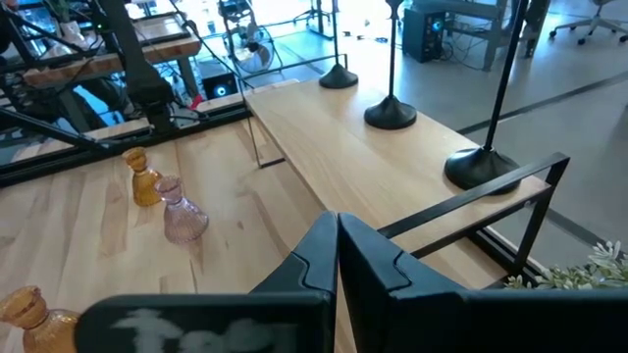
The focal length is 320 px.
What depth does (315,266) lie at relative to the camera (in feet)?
0.23

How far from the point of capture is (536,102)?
243.6 centimetres

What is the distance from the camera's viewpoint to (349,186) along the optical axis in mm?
325

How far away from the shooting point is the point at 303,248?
0.08 meters

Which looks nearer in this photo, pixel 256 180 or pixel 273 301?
pixel 273 301

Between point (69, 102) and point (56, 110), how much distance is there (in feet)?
0.43

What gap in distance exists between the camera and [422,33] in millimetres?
3273

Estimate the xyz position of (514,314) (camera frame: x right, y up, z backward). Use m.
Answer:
(0.022, -0.015, -0.035)

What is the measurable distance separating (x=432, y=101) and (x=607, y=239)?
1.57 metres

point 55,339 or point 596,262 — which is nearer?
point 596,262

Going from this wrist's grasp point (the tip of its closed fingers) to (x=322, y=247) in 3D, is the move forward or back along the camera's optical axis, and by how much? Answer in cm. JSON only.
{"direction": "back", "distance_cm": 3.1}

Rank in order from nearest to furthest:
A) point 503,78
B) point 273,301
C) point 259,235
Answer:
1. point 273,301
2. point 503,78
3. point 259,235

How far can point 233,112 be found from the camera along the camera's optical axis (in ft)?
2.70

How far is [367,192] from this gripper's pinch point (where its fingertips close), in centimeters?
21.1

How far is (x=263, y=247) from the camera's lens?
46.8cm

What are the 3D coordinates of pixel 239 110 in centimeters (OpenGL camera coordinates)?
(-18.7, 17.3, -83.0)

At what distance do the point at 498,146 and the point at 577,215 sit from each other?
2.085 feet

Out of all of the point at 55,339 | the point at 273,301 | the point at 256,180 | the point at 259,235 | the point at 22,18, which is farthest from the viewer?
the point at 22,18

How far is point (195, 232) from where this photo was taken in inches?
19.63

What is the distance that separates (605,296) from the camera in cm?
3.6

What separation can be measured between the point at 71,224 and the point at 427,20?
3.50 meters

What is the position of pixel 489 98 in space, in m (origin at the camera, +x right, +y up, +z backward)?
(1.440, 0.638, -2.579)

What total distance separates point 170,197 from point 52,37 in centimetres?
164.7

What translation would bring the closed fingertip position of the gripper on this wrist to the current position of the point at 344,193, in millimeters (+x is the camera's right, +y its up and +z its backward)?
(22, 2, -208)

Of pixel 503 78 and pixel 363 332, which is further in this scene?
pixel 503 78

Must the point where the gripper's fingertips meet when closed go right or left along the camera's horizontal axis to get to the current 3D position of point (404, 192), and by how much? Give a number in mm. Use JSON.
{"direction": "right", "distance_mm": 79}

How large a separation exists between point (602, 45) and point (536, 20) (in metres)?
0.79
